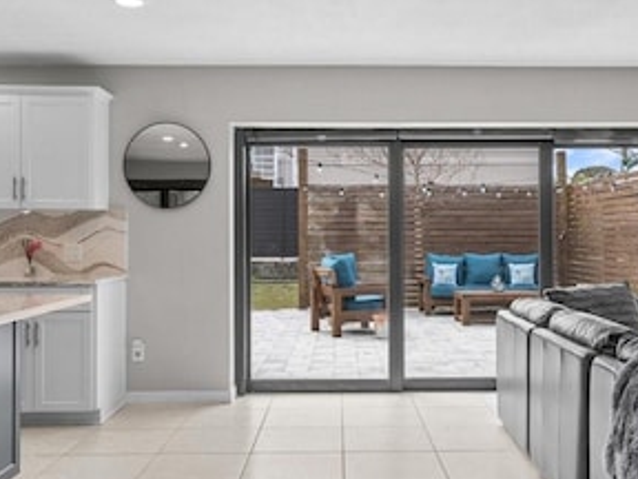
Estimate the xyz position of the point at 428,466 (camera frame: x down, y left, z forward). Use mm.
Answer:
(1112, -542, 3791)

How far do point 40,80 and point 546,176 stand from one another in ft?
11.8

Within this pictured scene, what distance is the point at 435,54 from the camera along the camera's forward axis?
16.1ft

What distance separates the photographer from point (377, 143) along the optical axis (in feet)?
18.3

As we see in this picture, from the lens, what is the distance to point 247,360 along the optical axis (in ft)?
18.3

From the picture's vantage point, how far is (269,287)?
5648mm

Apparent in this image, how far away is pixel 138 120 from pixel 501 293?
2.85m

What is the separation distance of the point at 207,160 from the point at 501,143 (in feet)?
6.89

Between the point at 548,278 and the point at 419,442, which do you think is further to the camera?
the point at 548,278

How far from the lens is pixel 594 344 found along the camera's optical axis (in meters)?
2.88

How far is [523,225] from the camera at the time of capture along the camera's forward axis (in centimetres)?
558

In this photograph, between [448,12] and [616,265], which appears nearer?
[448,12]

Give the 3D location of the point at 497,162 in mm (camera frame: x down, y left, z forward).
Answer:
(-556, -1300, 5572)

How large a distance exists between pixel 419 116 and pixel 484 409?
201 centimetres

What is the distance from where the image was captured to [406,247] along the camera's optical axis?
560cm

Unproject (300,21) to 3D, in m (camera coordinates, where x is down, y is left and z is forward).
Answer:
(-1.18, 0.10, 4.16)

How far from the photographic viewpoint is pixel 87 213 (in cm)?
533

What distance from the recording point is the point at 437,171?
5.59m

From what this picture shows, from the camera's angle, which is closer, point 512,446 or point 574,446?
point 574,446

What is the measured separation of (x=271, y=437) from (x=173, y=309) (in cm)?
135

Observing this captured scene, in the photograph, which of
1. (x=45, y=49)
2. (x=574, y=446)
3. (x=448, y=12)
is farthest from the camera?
(x=45, y=49)

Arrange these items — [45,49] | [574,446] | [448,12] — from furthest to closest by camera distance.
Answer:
1. [45,49]
2. [448,12]
3. [574,446]

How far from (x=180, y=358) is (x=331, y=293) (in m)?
1.16
